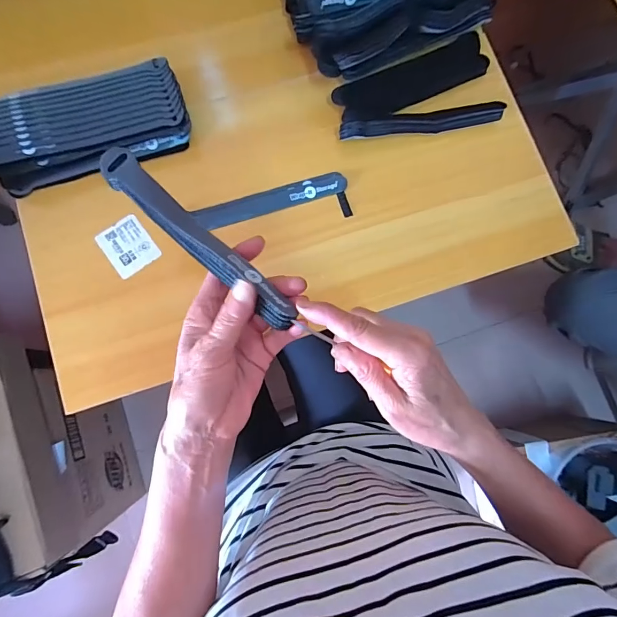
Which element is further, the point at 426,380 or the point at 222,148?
the point at 222,148

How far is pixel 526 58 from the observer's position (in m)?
1.10

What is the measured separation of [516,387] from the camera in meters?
0.95

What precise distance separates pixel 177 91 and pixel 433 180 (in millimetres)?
301

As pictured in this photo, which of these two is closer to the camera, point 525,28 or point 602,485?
point 602,485

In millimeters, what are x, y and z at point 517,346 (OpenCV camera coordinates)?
(506, 91, 953)

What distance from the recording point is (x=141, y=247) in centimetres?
43.3

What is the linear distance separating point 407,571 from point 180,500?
15.3cm

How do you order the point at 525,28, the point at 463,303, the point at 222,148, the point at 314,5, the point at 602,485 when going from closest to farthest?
the point at 314,5 < the point at 222,148 < the point at 602,485 < the point at 463,303 < the point at 525,28

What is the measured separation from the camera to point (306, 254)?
443 millimetres

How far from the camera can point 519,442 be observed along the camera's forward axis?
0.76 meters

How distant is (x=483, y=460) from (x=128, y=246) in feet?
1.30

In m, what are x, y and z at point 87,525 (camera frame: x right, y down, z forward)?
(-0.345, 0.338, 0.615)

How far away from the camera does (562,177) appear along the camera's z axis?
104.7 cm

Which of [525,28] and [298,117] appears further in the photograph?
[525,28]

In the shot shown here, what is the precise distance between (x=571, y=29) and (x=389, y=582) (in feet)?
4.23

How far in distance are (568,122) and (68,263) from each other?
47.42 inches

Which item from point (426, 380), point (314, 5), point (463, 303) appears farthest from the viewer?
point (463, 303)

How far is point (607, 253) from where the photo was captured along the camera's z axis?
3.048 ft

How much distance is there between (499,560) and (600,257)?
970 millimetres

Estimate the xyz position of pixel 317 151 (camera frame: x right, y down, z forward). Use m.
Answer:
(0.011, -0.187, 0.467)

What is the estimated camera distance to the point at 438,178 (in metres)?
0.47

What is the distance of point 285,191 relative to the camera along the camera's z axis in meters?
0.45
